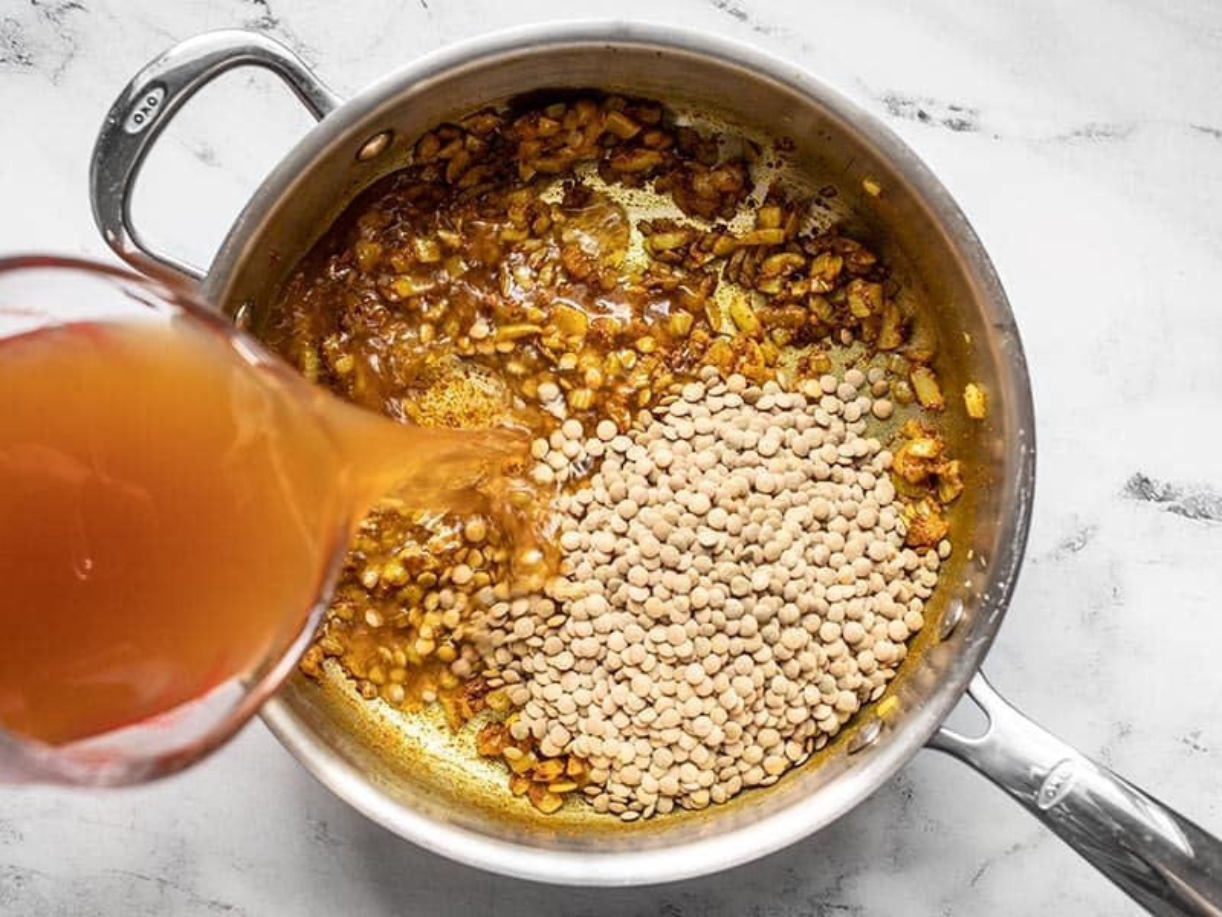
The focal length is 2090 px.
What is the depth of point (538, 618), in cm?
67.6
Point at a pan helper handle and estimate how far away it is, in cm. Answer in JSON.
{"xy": [156, 115], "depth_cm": 62.2}
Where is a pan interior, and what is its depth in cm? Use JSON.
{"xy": [871, 213], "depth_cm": 68.6}
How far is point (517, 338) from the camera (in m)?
0.69
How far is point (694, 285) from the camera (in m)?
0.70
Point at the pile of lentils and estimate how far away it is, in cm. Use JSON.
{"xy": [714, 593], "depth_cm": 66.4}
